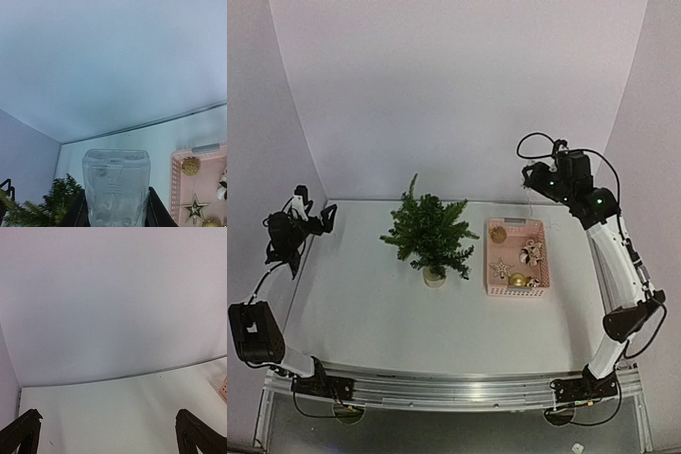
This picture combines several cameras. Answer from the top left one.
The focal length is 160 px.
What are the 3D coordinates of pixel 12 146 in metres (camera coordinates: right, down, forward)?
(-0.511, 0.167, 0.700)

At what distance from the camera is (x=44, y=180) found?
795mm

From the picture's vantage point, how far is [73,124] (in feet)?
2.461

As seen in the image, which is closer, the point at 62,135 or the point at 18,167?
the point at 18,167

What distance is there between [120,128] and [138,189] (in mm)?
662

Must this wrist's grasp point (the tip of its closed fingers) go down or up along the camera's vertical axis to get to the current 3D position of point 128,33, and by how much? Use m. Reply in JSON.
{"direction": "up", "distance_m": 0.238}

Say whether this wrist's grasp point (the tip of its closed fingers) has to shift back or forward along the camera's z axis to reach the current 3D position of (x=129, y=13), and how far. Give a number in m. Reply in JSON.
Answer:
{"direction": "forward", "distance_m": 0.210}

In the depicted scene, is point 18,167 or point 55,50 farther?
point 18,167

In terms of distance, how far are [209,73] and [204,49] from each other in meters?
0.093

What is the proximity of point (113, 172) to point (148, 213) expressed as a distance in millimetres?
34

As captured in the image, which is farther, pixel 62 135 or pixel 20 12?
pixel 62 135

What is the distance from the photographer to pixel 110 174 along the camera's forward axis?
0.073m

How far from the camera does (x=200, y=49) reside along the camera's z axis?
0.349 metres

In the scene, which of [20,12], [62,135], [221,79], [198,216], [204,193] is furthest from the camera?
[62,135]

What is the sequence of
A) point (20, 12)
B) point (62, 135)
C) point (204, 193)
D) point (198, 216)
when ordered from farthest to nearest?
point (62, 135)
point (204, 193)
point (198, 216)
point (20, 12)

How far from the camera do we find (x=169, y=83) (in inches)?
18.44

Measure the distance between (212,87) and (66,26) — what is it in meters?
0.463

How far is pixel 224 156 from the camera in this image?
1.310 ft

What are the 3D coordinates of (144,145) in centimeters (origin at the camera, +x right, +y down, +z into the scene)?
(11.7, 12.1, 61.1)

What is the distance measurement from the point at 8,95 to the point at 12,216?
0.513 meters

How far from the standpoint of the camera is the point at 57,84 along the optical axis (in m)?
0.523

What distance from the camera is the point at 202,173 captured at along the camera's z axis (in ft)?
1.381

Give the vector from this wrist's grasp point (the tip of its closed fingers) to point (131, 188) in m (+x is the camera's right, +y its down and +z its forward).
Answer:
(0.007, -0.016, -0.020)

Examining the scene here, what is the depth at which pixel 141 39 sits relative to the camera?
355mm

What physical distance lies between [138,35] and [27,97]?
0.492 metres

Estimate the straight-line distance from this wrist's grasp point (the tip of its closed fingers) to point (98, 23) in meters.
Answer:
0.351

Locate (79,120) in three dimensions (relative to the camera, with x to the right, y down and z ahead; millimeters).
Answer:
(-151, 30, 707)
